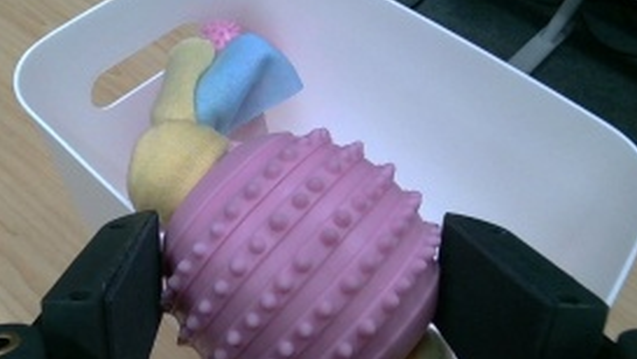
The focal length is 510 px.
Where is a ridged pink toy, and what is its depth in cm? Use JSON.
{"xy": [302, 241], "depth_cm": 8.9}
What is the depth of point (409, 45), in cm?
27.7
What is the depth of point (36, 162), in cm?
38.4
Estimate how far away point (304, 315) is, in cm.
8.8
